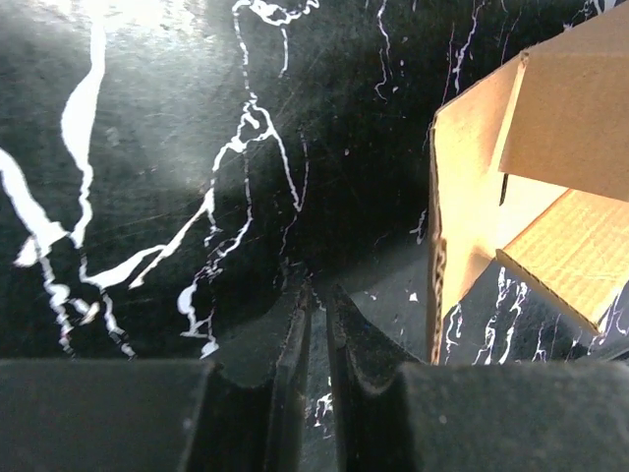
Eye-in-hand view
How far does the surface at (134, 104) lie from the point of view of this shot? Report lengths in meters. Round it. 0.11
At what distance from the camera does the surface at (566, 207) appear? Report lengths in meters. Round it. 0.21
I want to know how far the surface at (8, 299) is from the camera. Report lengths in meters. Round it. 0.11
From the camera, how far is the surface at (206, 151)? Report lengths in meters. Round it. 0.12
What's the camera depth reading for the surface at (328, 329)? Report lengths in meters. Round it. 0.16
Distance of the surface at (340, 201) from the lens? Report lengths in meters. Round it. 0.16
